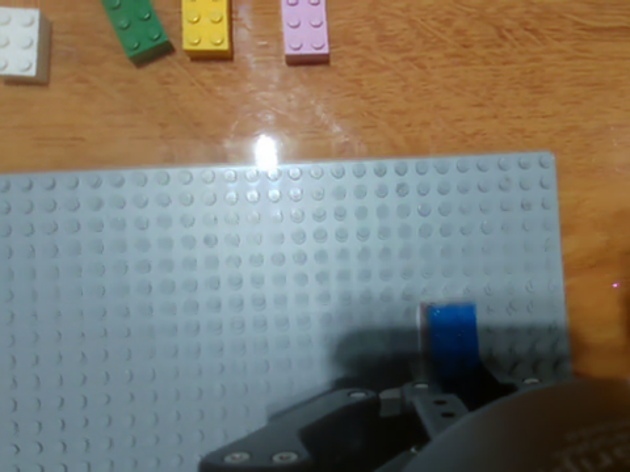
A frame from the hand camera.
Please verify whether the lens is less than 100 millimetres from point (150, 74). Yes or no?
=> no
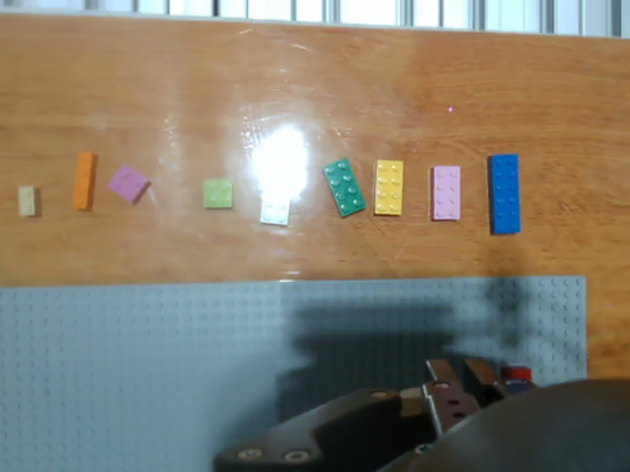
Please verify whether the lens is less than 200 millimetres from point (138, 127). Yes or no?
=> no
